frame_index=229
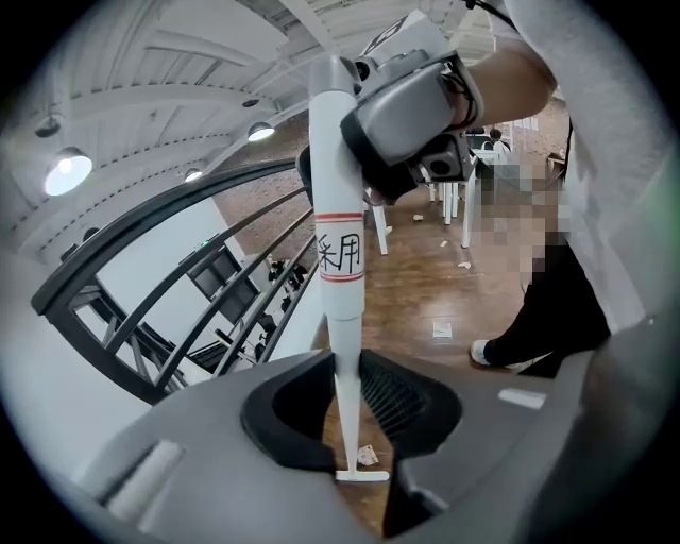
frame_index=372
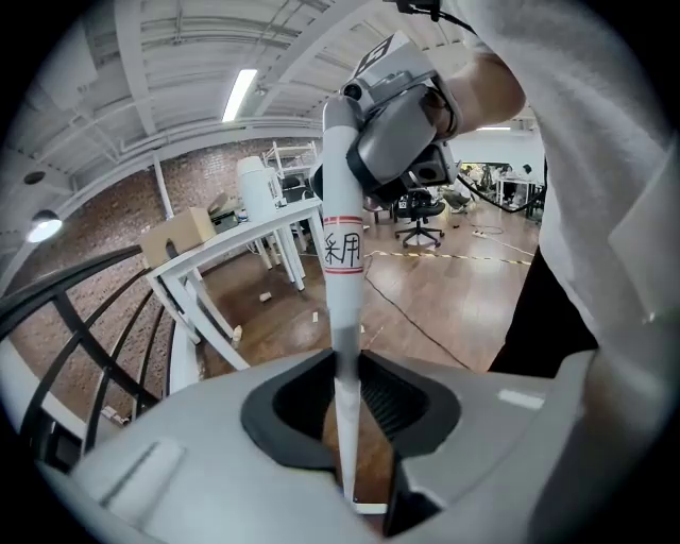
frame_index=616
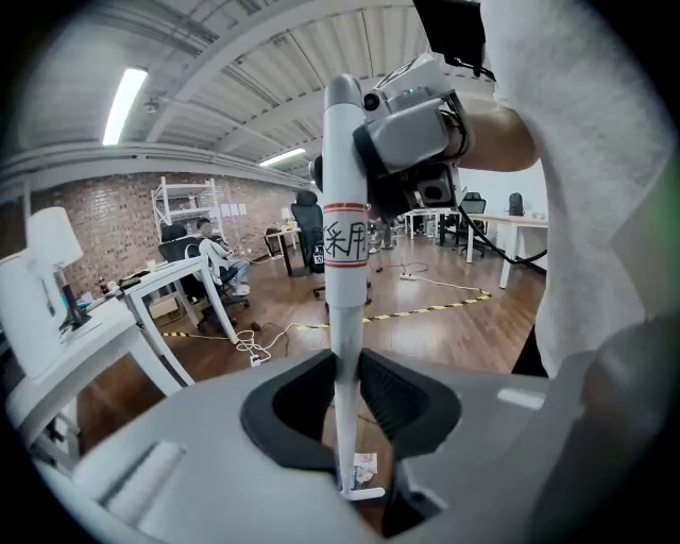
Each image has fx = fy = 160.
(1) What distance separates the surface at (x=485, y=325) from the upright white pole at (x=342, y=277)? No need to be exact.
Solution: It's about 1.51 m.
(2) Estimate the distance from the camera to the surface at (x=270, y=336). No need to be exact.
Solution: Somewhere near 1.29 m.
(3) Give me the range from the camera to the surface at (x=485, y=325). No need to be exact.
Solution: That's 1.00 m.
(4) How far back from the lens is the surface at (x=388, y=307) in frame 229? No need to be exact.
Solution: That's 1.03 m.
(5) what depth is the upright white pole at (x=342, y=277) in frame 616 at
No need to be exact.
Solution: It's 0.10 m away.
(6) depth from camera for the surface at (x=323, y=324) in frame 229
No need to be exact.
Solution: That's 1.07 m.
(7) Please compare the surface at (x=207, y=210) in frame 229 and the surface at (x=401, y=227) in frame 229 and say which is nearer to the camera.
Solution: The surface at (x=401, y=227) in frame 229, by the look of it.
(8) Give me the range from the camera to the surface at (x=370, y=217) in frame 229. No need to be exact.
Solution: Close to 2.41 m.
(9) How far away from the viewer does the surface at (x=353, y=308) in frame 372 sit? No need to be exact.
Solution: The camera is 0.10 m from the surface at (x=353, y=308) in frame 372.
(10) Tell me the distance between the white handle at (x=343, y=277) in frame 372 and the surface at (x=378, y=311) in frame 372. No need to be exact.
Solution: roughly 1.10 m
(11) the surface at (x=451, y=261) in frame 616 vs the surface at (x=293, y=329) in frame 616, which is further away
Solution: The surface at (x=451, y=261) in frame 616 is the more distant one.
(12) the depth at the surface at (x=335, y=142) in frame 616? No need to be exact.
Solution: It's roughly 0.07 m from the lens.
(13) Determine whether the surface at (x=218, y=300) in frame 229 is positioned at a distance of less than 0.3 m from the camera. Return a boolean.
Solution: False
